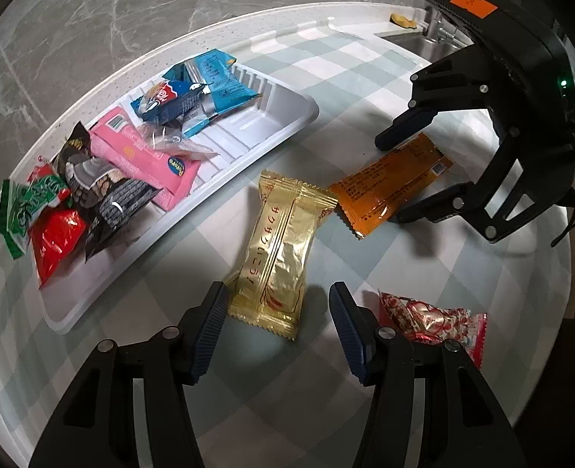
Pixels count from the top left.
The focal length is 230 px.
Find the white tray. Give the pixel, then the depth in meters. If something is missing from the image, reply "n/a". Answer: (278, 122), 0.195 meters
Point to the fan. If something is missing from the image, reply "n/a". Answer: n/a
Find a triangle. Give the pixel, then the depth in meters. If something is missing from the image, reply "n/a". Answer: n/a
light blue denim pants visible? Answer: Nope.
